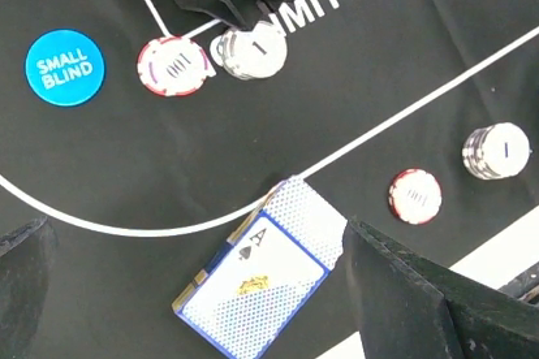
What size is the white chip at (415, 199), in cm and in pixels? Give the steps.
Actual span ≈ 4.1 cm
Edges: (415, 169), (415, 224)
Span in the image = 224 − 169 = 55 px
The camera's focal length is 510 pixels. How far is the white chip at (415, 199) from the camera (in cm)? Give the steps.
Depth = focal length × actual span / span in the image = 510 × 4.1 / 55 = 38.0 cm
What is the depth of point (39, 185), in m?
0.34
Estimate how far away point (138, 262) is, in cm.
34.9
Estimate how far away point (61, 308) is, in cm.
33.9
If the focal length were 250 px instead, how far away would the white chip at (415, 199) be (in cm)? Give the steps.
Depth = focal length × actual span / span in the image = 250 × 4.1 / 55 = 18.6 cm
